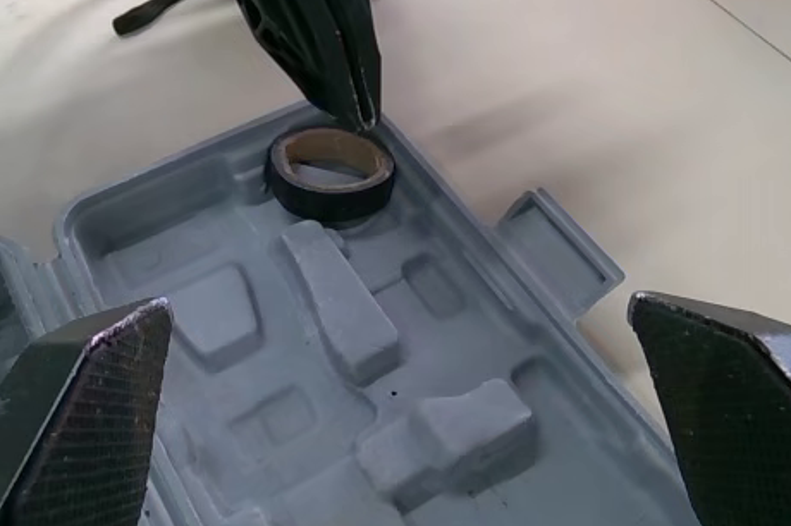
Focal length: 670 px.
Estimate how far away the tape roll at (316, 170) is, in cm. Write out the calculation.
Actual size ≈ 4.5 cm
Edges: (267, 157), (391, 192)
Size in pixels = sqrt((391 - 267)^2 + (192 - 157)^2) = 129 px
Distance from the camera = focal length * actual size / size in pixels = 670 * 4.5 / 129 = 23.4 cm
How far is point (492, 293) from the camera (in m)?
0.21
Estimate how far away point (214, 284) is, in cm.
21.7
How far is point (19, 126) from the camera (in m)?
0.26
